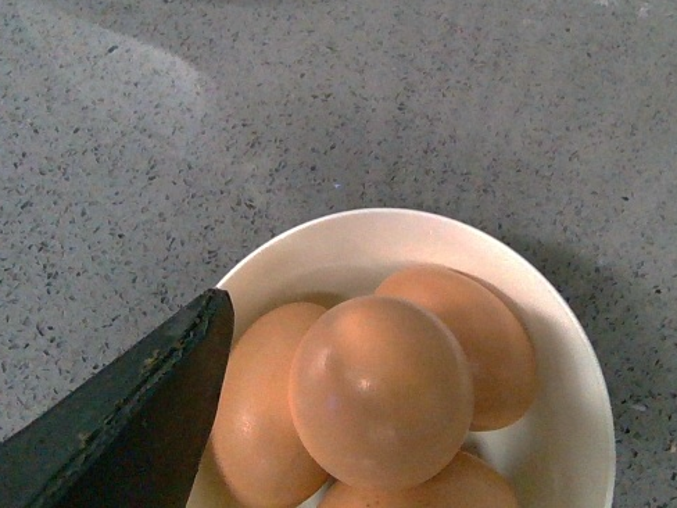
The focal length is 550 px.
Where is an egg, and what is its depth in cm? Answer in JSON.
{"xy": [382, 383], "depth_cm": 11.1}
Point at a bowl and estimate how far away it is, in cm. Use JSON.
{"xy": [351, 250], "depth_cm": 17.6}
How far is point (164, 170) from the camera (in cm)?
23.2
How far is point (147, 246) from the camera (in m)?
0.212
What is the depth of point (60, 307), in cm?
19.7
